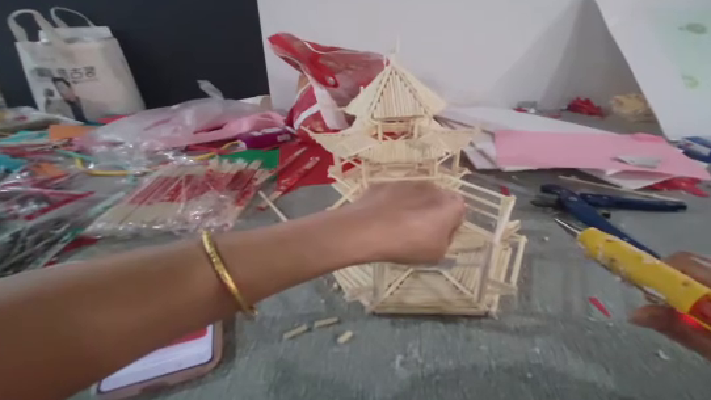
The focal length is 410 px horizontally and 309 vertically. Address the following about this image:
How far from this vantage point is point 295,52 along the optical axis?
735 millimetres

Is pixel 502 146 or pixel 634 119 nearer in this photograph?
pixel 502 146

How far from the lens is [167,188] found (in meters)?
0.630

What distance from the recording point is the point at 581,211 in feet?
1.686

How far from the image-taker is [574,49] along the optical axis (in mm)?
932

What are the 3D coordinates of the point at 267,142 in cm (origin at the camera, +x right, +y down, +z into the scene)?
(-18.0, -16.0, 86.0)

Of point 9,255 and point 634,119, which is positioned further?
point 634,119

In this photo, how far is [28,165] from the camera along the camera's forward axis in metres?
0.817

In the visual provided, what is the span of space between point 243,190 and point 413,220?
17.03 inches

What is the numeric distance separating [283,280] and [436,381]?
0.189 m

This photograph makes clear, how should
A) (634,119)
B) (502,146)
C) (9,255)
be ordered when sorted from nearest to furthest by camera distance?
(9,255) < (502,146) < (634,119)

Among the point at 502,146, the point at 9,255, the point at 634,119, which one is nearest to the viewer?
the point at 9,255

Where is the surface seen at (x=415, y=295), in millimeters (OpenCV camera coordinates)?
(56, 111, 403)

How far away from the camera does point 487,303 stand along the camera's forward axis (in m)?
0.383

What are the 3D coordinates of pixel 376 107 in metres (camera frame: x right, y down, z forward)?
(0.026, -0.153, 0.500)

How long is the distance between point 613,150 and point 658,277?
0.508 m

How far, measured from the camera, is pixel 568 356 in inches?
13.38

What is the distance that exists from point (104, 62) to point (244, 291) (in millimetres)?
1103

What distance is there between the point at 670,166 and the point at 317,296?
0.547m

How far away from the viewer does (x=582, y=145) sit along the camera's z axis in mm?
665

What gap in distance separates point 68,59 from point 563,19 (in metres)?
1.209

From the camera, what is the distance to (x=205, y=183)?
25.15 inches
